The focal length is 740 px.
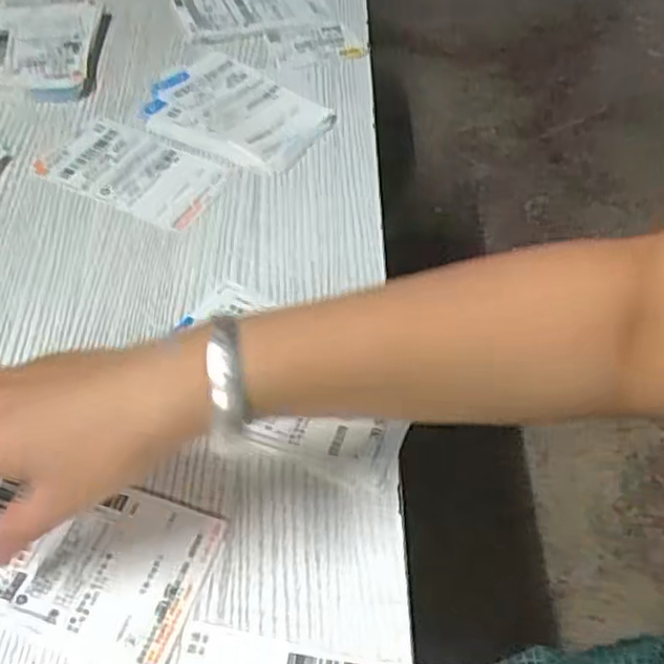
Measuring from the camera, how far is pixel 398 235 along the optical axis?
1439 millimetres

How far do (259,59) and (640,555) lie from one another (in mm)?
855

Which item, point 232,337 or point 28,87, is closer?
point 232,337

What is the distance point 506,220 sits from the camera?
4.911ft

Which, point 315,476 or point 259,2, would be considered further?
point 259,2

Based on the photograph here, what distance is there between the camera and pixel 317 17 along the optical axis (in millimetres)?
657

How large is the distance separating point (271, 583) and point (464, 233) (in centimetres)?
121.8

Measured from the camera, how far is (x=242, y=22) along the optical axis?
646mm

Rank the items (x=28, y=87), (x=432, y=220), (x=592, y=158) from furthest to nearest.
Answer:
1. (x=592, y=158)
2. (x=432, y=220)
3. (x=28, y=87)

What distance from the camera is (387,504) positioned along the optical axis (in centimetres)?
38.1

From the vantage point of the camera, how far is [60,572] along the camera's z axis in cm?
35.0

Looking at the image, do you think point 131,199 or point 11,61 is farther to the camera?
point 11,61

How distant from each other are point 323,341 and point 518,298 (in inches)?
3.26

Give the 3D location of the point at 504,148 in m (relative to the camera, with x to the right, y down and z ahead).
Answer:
(0.364, -0.389, 1.567)

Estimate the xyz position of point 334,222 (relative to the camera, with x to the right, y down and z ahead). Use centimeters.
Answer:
(0.1, -7.5, 50.5)

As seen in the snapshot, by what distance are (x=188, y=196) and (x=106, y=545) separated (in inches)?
10.05

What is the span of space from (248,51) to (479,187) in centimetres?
95.0

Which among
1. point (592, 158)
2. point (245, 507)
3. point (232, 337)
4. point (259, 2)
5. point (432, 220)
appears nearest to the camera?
point (232, 337)

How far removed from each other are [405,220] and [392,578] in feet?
3.723

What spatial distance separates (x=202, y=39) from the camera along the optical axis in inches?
24.82

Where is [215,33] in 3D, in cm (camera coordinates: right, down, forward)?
(-10.0, -25.8, 63.5)

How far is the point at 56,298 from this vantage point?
45.6cm

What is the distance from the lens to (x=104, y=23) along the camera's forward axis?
643 mm
